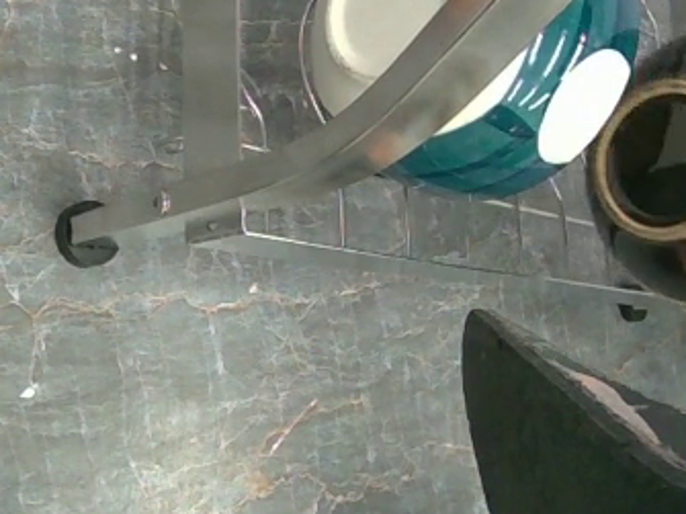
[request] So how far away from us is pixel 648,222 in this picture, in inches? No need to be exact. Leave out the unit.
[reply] 13
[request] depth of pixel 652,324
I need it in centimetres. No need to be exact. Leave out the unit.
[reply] 59
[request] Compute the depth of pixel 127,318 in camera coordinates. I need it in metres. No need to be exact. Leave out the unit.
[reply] 0.32
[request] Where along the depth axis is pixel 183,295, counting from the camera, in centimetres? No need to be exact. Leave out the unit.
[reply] 33
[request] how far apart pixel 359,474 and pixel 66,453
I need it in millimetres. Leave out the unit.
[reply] 143
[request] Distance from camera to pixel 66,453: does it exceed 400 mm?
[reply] No
